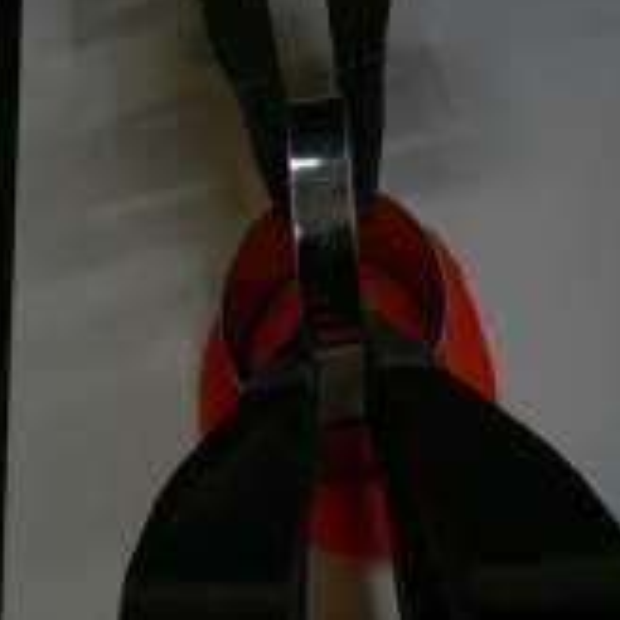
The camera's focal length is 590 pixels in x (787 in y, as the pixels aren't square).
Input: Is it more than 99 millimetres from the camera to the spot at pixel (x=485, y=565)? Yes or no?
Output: no
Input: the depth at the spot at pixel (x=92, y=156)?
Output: 202 millimetres
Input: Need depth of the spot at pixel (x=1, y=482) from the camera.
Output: 161 millimetres
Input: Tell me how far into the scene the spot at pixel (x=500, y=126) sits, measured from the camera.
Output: 194 millimetres
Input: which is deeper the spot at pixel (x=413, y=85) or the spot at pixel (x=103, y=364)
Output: the spot at pixel (x=413, y=85)
